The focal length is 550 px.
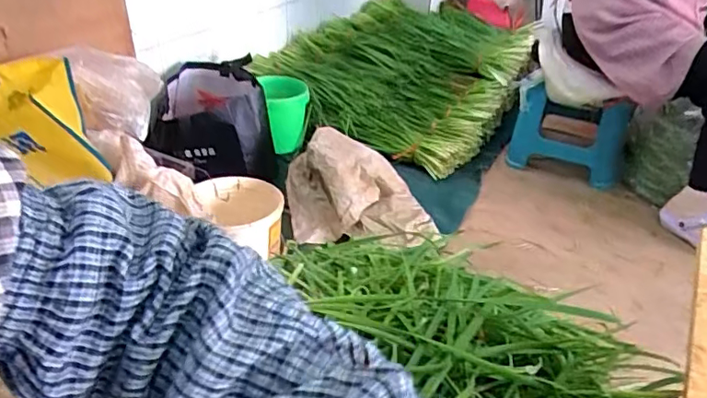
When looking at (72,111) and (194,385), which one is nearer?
(194,385)

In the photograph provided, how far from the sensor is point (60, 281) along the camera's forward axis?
24.2cm

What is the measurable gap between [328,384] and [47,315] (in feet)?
0.425

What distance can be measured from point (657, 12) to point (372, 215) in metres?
0.751

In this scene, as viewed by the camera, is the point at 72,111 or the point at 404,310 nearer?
the point at 404,310

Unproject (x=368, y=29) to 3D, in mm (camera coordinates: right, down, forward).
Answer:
(42, -464, 1503)

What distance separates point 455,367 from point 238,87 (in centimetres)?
105.0

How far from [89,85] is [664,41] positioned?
3.929ft

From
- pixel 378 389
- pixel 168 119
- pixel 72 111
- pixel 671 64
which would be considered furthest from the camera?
pixel 168 119

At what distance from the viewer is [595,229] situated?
1343 millimetres

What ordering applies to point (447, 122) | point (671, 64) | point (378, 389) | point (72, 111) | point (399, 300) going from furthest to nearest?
point (447, 122), point (671, 64), point (72, 111), point (399, 300), point (378, 389)

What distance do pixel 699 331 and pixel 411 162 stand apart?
1120 mm

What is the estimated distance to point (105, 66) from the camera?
1.137 m

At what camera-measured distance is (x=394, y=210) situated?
1.270 m

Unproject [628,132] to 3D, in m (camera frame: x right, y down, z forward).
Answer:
(0.713, -0.173, 1.427)

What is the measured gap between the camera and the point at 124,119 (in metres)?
1.099

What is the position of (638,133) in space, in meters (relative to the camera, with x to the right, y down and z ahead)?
(0.729, -0.168, 1.406)

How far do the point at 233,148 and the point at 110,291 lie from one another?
1120mm

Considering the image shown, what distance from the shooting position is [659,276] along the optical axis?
1.250 m

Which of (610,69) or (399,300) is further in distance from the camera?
(610,69)

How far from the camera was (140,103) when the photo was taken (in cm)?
113.7

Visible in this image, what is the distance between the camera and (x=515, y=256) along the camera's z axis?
1288 mm

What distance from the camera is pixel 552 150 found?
152.1 cm
